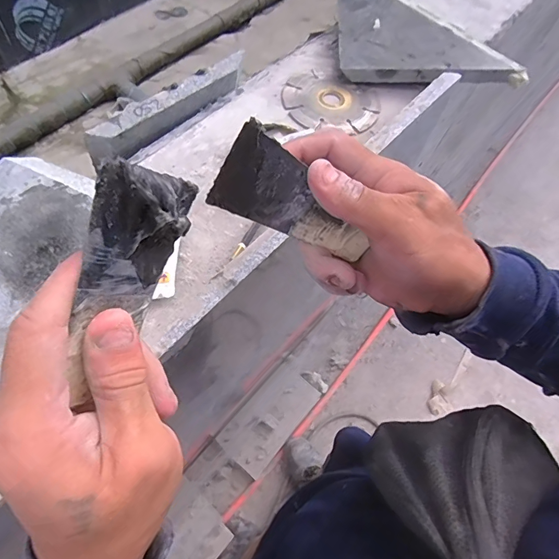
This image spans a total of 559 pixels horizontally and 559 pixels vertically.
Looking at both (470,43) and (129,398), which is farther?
(470,43)

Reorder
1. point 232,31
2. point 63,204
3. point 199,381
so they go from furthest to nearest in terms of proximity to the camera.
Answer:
point 232,31, point 199,381, point 63,204

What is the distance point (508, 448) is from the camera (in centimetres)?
32.9

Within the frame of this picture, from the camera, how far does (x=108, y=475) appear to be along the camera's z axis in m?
0.15

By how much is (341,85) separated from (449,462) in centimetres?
39.3

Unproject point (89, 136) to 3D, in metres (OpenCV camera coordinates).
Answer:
(-0.173, -0.131, 0.370)

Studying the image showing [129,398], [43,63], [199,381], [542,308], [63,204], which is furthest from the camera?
[43,63]

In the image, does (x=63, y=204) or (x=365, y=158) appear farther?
(x=63, y=204)

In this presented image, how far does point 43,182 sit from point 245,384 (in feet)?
3.69

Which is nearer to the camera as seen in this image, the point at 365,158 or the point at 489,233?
the point at 365,158

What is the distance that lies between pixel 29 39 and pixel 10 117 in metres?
0.43

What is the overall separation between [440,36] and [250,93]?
23.0 centimetres

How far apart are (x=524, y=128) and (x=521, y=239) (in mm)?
793

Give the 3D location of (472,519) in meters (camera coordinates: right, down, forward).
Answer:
(0.112, 0.140, 0.250)

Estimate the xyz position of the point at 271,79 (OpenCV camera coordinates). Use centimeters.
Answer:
(-0.9, -23.2, 47.0)

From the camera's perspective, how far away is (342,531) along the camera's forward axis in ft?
1.19

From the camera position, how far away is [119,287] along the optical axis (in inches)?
6.68

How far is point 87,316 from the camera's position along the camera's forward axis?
159 mm

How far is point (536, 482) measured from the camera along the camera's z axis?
0.30 m

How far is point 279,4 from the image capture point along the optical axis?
2.23m

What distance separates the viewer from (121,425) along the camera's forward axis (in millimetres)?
157

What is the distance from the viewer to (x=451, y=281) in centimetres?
22.7

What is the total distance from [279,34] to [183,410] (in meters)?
2.00
